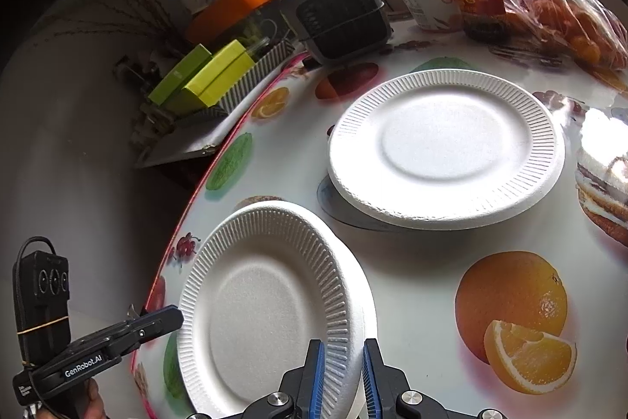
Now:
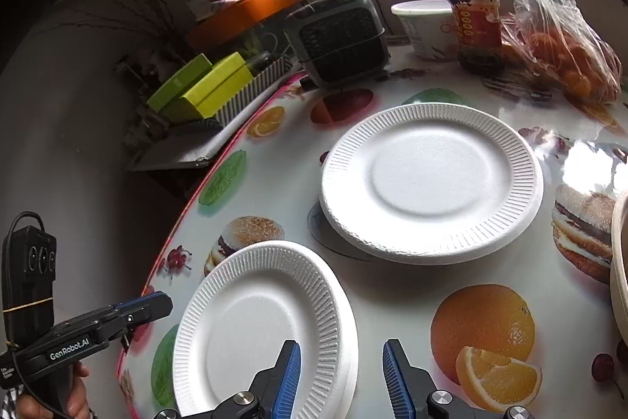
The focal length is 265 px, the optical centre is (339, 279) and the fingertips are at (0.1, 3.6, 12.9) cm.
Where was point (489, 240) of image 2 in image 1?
[512, 201]
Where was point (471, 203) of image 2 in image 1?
[489, 165]
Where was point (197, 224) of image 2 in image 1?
[205, 210]
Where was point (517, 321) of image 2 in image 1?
[547, 291]
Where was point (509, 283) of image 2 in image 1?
[537, 249]
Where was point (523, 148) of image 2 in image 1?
[539, 109]
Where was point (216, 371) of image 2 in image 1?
[221, 356]
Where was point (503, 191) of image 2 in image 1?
[523, 152]
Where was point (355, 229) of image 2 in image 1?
[367, 198]
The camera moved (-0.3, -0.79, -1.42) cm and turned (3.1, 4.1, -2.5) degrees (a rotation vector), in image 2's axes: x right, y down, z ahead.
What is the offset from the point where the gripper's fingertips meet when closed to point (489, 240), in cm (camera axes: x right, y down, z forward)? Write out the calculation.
Match in image 1: (512, 201)
Lens distortion: too large to triangulate
Depth by eye ≈ 13.5 cm
Right of the camera ≈ 8.7 cm
Down from the camera ≈ -2.3 cm
From the fingertips = (right, down, depth) - fingertips = (8.7, -2.3, 13.5) - (0.1, 3.6, 12.9) = (8.6, -5.9, 0.6) cm
If I closed now, would that point be between the fingertips? no
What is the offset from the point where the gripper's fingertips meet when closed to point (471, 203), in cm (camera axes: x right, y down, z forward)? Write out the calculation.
Match in image 1: (489, 165)
Lens distortion: too large to triangulate
Depth by eye ≈ 16.1 cm
Right of the camera ≈ 9.1 cm
Down from the camera ≈ -5.2 cm
From the fingertips = (right, down, depth) - fingertips = (9.1, -5.2, 16.1) - (0.1, 3.6, 12.9) = (9.0, -8.8, 3.2) cm
If I closed now, would that point be between the fingertips? no
